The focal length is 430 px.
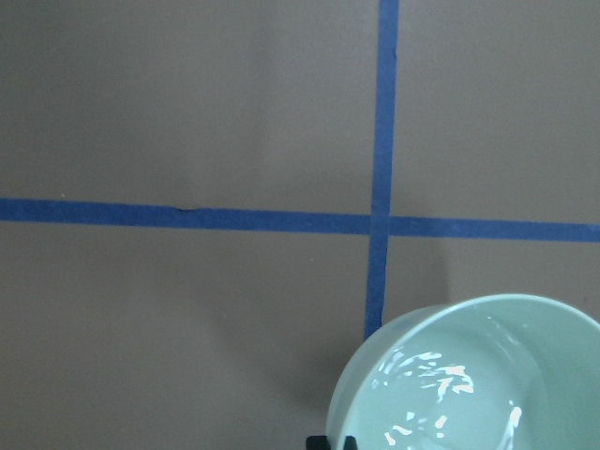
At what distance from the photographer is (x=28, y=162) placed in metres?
0.189

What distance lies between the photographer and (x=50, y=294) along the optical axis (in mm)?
196

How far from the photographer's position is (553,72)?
0.740 ft

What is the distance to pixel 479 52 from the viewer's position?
0.218 meters

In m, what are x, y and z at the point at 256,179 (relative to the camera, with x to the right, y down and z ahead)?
(-0.021, -0.022, 0.206)

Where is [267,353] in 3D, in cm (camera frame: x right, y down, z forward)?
(-1.6, 6.3, 21.6)

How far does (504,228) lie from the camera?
9.06 inches

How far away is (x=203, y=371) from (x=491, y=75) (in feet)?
0.675

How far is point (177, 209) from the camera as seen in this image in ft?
0.661

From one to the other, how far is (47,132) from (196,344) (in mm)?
117

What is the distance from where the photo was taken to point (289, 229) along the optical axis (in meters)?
0.211

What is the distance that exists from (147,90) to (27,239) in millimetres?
85

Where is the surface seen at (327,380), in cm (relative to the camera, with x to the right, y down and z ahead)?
(1.4, 7.8, 22.2)

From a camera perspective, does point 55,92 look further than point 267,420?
No

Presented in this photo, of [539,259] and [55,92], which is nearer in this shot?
[55,92]

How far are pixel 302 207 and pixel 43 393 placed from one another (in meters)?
0.148

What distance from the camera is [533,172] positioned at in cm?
23.0

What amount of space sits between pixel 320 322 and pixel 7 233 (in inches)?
5.85

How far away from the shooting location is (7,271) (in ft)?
0.630

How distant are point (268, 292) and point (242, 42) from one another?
118 mm
